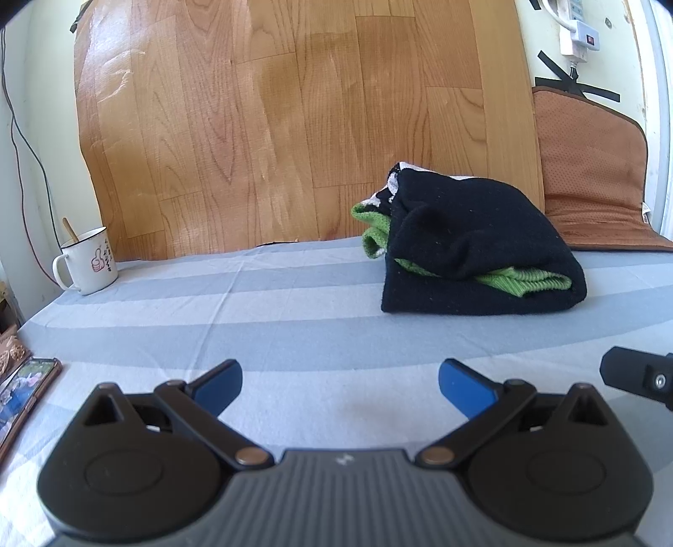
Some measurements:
1. Estimate, in the real 3D scene, the distance from pixel (492,87) to the wood-pattern sheet @ (295,118). Give it in centimetres. If it isn't there, say 'skip'.
29.5 centimeters.
2. Guess how far the white enamel mug is from the lens. Give it in centimetres. If it isn't there, say 'skip'.
34.6 centimeters.
3. Give a pixel on the blue-and-white striped sheet, and its distance along the optical axis in centimetres. If it isn't there, say 'skip'.
(261,328), 25.2 centimeters
